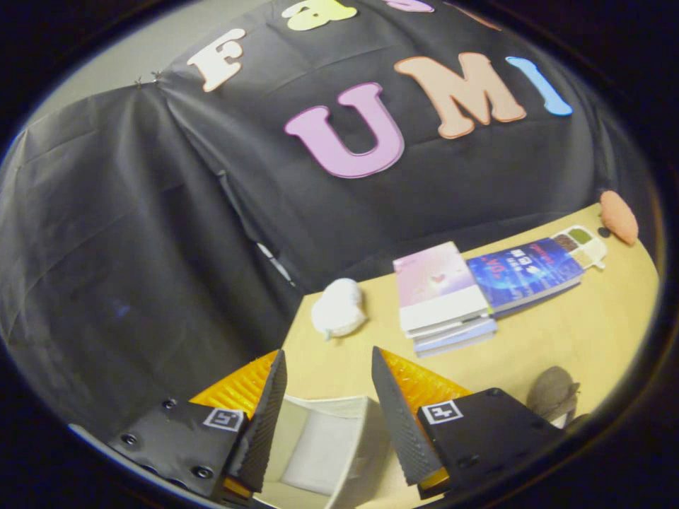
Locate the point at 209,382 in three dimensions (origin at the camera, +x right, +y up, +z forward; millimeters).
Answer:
(-360, -407, 473)

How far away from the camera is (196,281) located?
0.57m

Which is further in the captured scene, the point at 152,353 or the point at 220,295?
the point at 220,295

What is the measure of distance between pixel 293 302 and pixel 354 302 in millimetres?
421

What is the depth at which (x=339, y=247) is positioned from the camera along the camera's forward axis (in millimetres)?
839

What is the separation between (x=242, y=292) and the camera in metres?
0.71

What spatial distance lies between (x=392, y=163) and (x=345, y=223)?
28.1 cm

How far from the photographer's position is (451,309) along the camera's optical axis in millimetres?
370

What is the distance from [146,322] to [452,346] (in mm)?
698

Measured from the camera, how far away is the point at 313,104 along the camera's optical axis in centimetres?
54.7

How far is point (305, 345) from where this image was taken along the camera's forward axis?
58.5cm

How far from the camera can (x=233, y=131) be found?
0.62 m

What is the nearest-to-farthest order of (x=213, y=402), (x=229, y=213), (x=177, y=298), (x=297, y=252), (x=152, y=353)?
(x=213, y=402), (x=152, y=353), (x=177, y=298), (x=229, y=213), (x=297, y=252)

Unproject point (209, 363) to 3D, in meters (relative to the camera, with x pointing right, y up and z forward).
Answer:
(-0.360, -0.345, 0.505)

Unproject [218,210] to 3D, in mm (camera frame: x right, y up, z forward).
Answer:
(-404, 174, 691)

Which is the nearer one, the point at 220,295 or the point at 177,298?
the point at 177,298

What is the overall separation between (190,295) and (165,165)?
0.47 meters

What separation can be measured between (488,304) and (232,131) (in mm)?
901

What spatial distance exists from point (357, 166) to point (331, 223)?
0.24 m

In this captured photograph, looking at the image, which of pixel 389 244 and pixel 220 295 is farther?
pixel 389 244

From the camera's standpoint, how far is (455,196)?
0.65 m

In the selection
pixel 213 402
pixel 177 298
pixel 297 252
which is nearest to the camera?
pixel 213 402

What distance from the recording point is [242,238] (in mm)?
765
